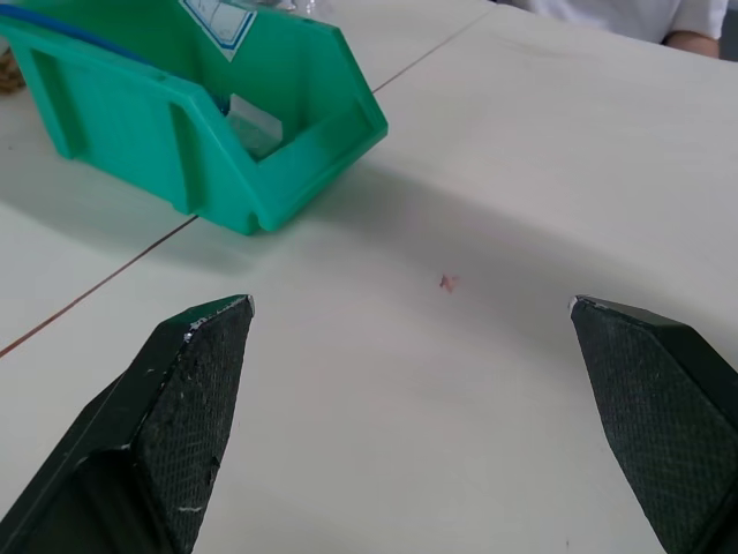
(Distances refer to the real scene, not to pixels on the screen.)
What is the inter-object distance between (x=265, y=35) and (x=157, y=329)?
9.78 inches

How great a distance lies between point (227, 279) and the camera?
0.702 feet

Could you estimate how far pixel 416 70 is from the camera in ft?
1.434

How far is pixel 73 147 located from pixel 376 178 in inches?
6.88

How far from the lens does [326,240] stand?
240 millimetres

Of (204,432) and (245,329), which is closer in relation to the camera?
(204,432)

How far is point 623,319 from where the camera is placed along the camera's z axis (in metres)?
0.082

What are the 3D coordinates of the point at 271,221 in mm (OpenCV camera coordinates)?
(-45, -26, 209)

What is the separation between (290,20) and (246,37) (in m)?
0.035

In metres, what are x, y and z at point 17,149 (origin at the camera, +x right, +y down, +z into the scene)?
(-0.214, -0.078, 0.273)

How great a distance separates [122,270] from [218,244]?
46 mm

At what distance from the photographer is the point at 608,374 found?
0.285 ft

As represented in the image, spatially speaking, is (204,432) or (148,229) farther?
(148,229)

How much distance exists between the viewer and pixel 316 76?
269 mm

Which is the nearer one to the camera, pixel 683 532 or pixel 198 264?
pixel 683 532

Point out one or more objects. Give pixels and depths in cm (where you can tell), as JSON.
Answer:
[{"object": "table", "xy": [552, 149]}, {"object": "bin", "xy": [208, 128], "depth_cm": 18.8}]

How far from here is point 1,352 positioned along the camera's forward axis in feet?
0.581

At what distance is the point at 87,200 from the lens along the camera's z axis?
0.810 feet
